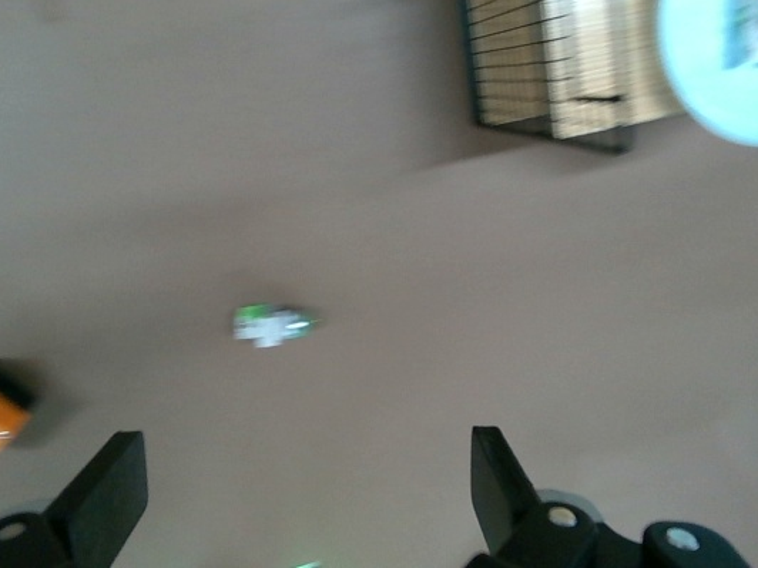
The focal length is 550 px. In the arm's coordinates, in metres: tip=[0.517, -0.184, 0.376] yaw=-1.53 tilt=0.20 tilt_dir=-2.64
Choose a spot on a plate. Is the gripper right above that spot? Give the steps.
Plate: pixel (745, 101)
Going straight down, the gripper lands at: (298, 193)
Gap right in the image ≈ 0.313 m
Gap up in the image ≈ 0.083 m
Image right, in the arm's axes = (cos(yaw), sin(yaw)) = (cos(-1.53), sin(-1.53)) = (0.041, -0.999)
Image up, in the arm's axes = (-sin(yaw), cos(yaw)) = (0.999, 0.041)
Move = gap right × image right + gap up × image up = 0.313 × (0.041, -0.999) + 0.083 × (0.999, 0.041) = (0.096, -0.309) m
Goal = tip + move = (0.517, -0.184) + (0.096, -0.309) = (0.613, -0.493) m
Length of the move = √(0.096² + (-0.309)²) = 0.324 m
Lined up (within 0.02 m)? 0.324 ≥ 0.02, so no
